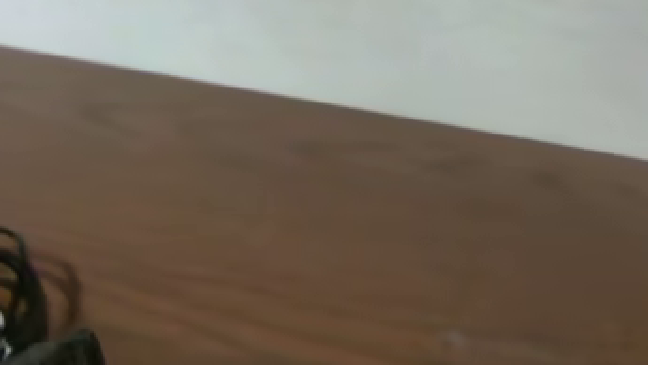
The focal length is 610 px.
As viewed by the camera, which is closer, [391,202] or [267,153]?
[391,202]

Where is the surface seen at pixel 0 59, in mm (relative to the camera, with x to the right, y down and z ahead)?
(-330, -128, 667)

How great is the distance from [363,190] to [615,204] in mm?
219

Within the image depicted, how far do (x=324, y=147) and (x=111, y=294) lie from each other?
9.30 inches

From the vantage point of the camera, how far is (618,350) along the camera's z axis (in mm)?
355

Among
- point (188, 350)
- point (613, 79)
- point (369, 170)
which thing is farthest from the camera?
point (613, 79)

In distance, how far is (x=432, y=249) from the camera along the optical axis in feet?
1.422

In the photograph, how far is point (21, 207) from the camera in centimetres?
44.5

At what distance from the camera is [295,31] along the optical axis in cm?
61.3

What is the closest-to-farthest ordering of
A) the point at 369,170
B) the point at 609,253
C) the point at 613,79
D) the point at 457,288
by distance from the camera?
the point at 457,288, the point at 609,253, the point at 369,170, the point at 613,79

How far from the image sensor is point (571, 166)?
559mm

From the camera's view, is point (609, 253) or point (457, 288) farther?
point (609, 253)

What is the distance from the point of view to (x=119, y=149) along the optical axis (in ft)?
1.718

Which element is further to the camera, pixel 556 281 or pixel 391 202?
pixel 391 202

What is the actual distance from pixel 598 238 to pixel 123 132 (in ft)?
1.336

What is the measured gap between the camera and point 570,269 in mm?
420

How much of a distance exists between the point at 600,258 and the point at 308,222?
0.218m

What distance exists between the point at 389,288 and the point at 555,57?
311 mm

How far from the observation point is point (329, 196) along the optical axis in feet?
1.590

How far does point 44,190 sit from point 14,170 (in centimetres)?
4.1

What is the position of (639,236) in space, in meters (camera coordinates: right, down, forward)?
(0.254, 0.043, 0.464)

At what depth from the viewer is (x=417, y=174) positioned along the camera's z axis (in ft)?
1.719

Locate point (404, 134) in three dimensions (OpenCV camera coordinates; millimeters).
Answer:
(80, -47, 588)
